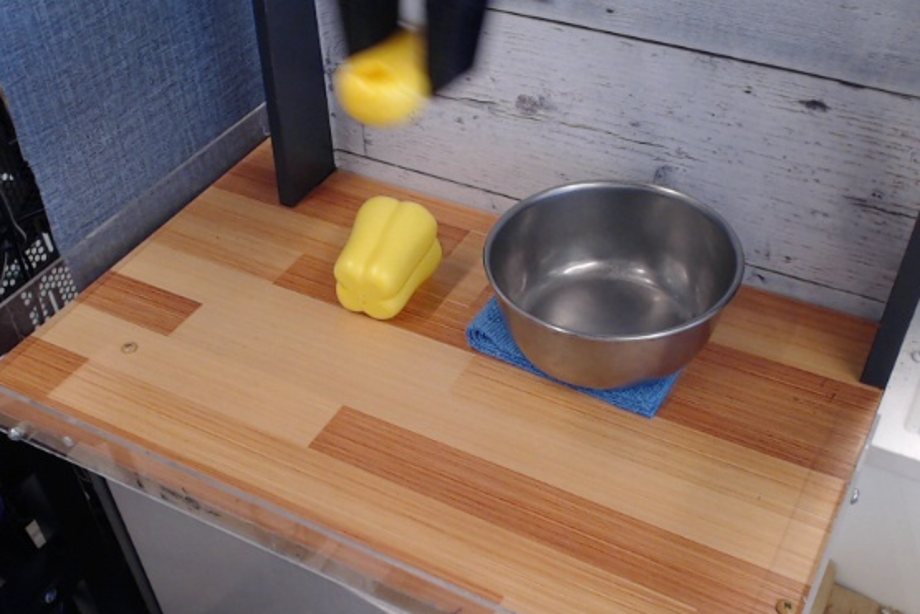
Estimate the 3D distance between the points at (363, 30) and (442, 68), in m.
0.03
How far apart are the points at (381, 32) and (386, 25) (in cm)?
0.3
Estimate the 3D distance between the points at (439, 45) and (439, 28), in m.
0.006
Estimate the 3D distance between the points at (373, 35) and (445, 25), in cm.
3.8
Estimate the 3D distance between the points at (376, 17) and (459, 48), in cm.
3.8
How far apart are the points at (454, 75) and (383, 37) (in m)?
0.04
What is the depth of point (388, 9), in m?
0.35
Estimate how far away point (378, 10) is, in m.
0.35
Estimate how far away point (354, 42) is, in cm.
34.8
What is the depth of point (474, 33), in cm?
34.8
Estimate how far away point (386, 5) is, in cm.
35.2
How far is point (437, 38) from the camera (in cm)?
33.0
